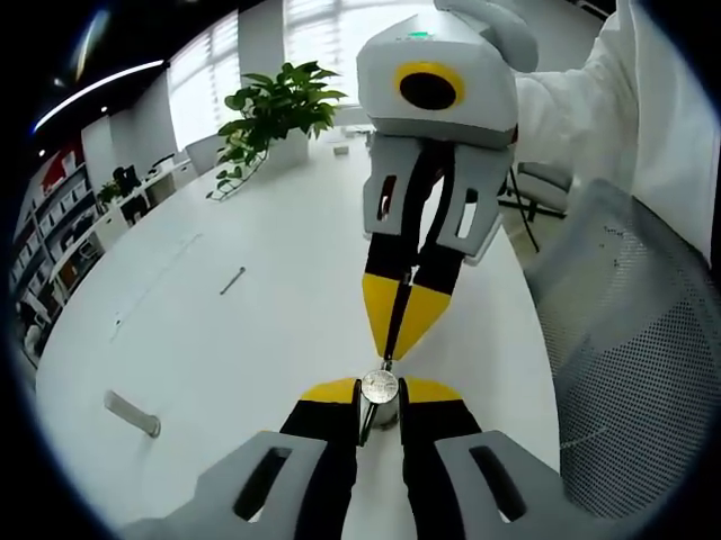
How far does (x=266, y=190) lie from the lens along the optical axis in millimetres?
526

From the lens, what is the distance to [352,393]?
94mm

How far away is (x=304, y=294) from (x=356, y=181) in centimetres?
35.4

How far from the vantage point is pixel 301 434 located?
0.061 meters

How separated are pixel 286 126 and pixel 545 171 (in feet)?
6.744

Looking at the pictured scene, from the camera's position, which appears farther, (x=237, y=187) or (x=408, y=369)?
(x=237, y=187)

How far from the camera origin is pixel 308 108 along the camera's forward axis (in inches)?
22.28

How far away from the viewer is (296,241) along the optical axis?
33.8 centimetres

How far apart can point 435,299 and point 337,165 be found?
63.5 cm

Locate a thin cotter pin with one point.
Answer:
(386, 365)

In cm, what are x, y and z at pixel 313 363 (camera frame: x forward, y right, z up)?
(19.2, -5.5, -7.7)

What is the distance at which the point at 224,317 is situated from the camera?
0.229 meters

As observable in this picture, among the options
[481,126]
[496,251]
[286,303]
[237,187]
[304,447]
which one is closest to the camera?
[304,447]

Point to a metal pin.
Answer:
[380, 387]

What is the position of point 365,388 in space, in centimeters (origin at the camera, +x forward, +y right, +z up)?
(11.4, -0.6, -5.9)

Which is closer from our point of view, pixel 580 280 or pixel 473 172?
pixel 473 172

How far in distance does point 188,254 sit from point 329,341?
338 mm

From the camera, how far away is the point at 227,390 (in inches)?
6.51

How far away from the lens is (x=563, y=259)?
21.4 cm
